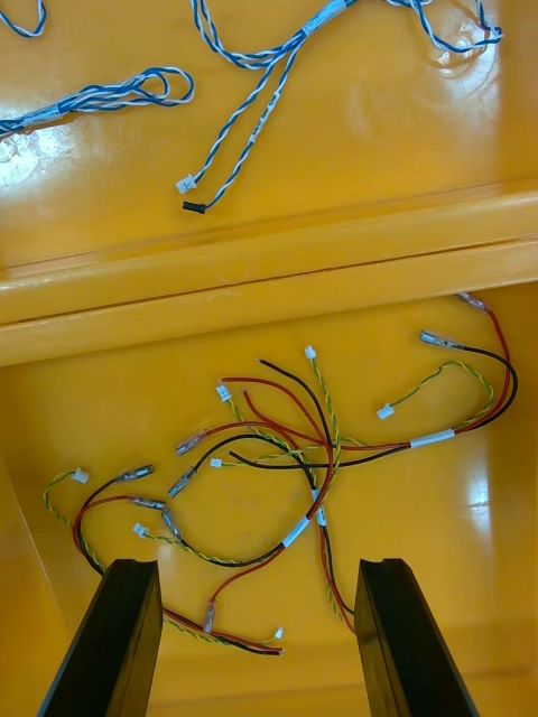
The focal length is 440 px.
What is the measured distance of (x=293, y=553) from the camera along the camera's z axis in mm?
265

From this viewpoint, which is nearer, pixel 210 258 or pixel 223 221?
pixel 210 258

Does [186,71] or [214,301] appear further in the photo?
[186,71]

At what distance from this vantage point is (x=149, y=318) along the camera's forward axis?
0.160 meters

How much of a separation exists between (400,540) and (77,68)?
0.967ft

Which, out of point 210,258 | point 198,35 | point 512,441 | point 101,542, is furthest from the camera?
point 101,542

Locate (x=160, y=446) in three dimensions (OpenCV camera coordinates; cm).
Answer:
(-5.5, 4.9, 24.5)

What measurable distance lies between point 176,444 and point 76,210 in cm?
13.0

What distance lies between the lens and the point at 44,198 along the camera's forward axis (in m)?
0.208

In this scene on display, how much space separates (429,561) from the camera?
0.266 meters

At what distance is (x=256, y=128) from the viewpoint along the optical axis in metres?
0.197

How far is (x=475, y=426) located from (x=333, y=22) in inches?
8.04

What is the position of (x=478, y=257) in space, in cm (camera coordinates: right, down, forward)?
(7.5, -3.5, 15.2)

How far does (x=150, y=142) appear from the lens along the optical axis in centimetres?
20.0

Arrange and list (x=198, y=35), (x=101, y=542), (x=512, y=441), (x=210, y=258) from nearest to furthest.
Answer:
(x=210, y=258)
(x=198, y=35)
(x=512, y=441)
(x=101, y=542)

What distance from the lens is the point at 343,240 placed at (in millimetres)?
151

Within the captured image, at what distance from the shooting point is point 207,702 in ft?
0.995

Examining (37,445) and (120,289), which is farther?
(37,445)

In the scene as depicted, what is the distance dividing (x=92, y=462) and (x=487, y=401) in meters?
0.219

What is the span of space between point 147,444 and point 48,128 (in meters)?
0.162

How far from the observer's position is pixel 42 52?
18.9cm

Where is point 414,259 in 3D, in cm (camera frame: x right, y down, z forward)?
(5.3, -3.4, 15.2)

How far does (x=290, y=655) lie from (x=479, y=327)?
0.241 meters
